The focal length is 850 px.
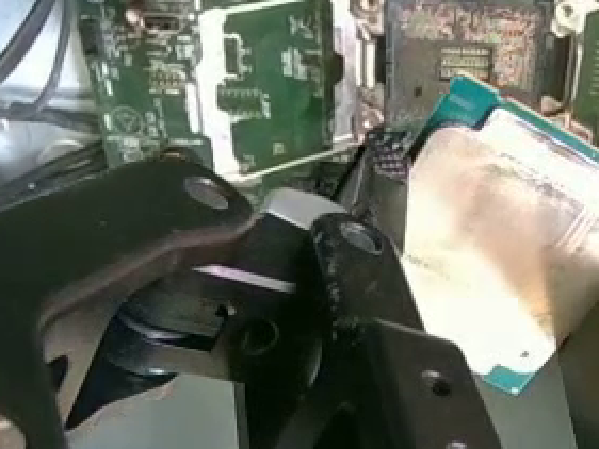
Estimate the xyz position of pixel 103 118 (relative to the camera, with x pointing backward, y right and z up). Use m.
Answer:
(-0.355, -0.075, 0.041)

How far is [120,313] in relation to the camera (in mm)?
103

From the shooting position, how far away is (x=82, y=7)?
1.091 feet

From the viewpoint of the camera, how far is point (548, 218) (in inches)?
5.30

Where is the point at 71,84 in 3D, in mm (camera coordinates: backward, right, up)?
(-366, -90, 56)

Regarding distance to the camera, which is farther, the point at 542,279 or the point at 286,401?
the point at 542,279

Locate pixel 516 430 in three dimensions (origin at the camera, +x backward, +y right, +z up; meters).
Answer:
(-0.281, 0.075, -0.071)

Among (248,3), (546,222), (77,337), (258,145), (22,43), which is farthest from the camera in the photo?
(258,145)

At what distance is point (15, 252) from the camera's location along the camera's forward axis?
0.085m

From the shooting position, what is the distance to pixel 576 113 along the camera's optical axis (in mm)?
318

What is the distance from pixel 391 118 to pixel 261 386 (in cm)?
22.8

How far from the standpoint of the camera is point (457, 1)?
0.988 feet

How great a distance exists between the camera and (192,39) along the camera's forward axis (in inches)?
12.99

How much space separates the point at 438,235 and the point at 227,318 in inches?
1.79

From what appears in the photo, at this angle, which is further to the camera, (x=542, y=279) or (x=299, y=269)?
(x=542, y=279)

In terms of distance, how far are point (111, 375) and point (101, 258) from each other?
2.0 cm

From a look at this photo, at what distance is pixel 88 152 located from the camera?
37.6 cm

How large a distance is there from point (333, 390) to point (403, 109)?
0.798 feet

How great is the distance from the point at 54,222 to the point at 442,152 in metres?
0.064

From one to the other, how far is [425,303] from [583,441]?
37mm

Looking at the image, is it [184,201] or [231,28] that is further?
[231,28]

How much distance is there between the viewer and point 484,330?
15.1 cm

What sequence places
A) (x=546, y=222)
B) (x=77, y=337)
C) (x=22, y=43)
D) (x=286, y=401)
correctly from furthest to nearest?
(x=22, y=43), (x=546, y=222), (x=286, y=401), (x=77, y=337)
